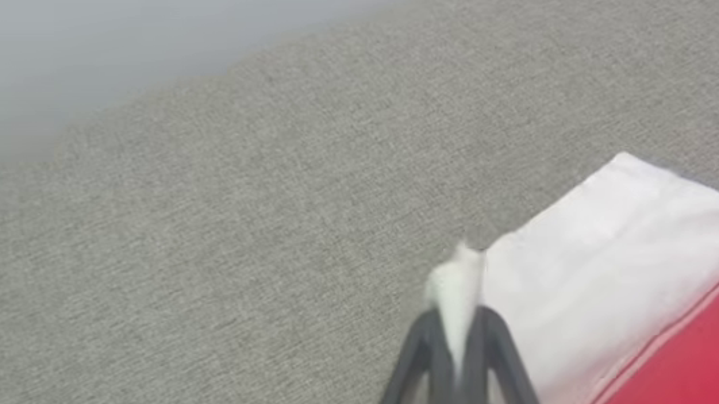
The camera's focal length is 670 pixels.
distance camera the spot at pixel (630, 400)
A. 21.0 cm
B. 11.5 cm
A
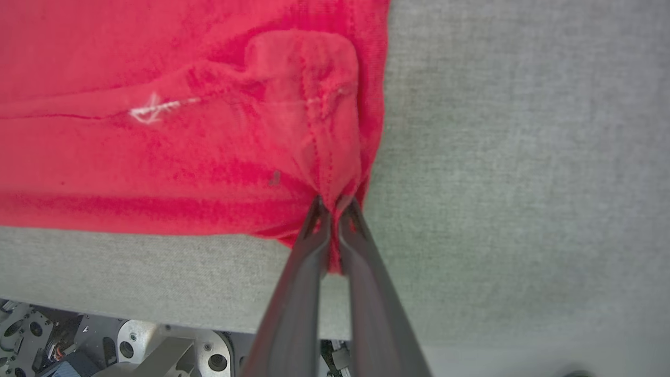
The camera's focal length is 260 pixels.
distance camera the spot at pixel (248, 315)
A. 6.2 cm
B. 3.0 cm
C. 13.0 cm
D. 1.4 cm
C
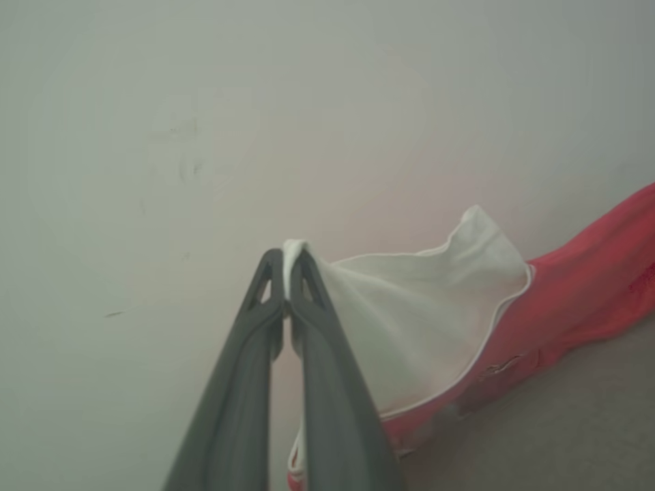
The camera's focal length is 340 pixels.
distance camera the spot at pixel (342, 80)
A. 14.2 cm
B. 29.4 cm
B
